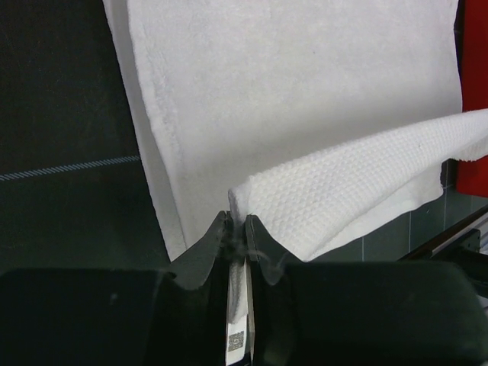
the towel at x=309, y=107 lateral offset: right: 58 mm
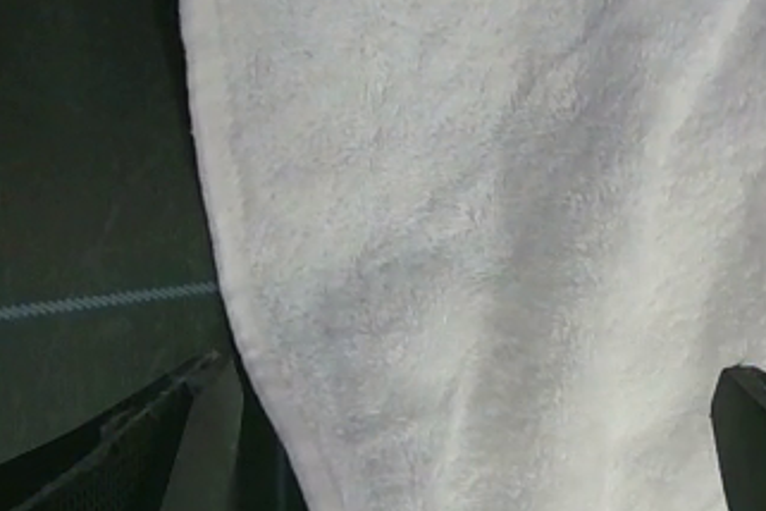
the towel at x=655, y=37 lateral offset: right: 50 mm
